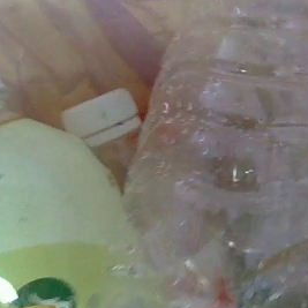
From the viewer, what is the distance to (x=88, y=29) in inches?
7.62

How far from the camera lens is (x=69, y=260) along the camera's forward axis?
12.8 centimetres

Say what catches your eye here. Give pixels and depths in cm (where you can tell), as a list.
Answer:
- milky green bottle (7, 227): 12.9 cm
- clear bottle (261, 158)

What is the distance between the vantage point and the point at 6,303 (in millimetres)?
125

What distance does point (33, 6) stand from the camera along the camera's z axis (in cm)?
18.1

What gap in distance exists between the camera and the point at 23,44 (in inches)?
7.50

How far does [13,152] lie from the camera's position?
0.140m

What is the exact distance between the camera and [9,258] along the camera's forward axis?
12.6cm

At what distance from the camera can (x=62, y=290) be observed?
0.415 ft
